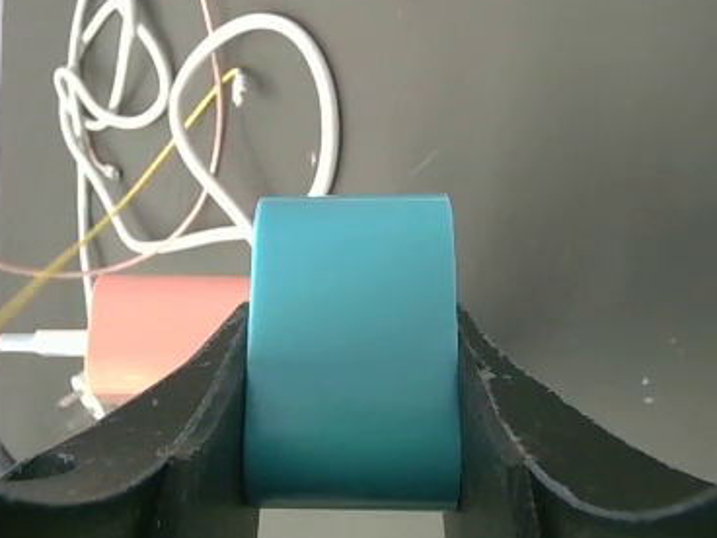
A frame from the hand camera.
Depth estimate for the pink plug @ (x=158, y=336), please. 0.165 m
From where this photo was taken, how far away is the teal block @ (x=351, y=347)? 0.110 m
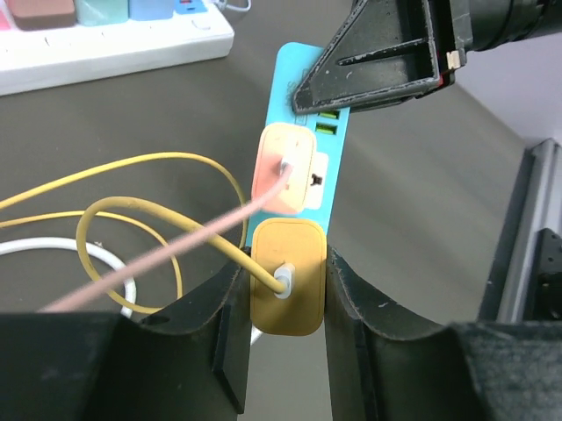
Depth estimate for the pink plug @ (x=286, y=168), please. 0.158 m
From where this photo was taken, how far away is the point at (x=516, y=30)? 0.210 m
